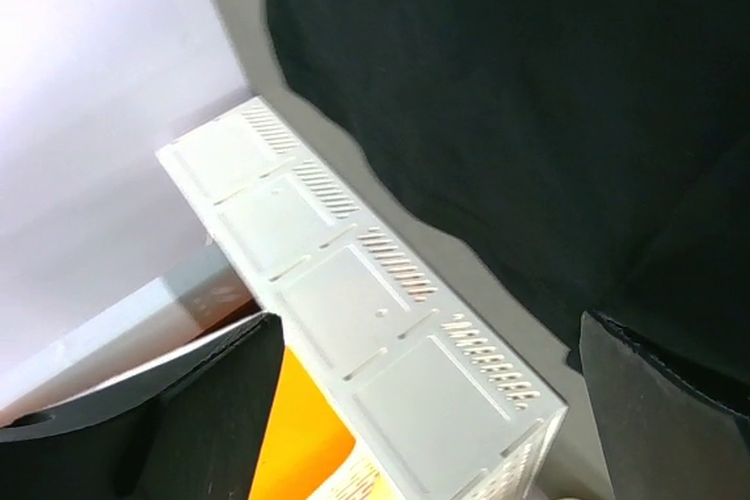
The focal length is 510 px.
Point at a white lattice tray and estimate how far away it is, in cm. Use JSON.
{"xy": [453, 415], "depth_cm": 25.4}
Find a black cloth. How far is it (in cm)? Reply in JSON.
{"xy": [607, 113], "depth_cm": 11.6}
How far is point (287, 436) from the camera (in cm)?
35.7
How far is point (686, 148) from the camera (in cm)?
10.4
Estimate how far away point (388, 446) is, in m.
0.247
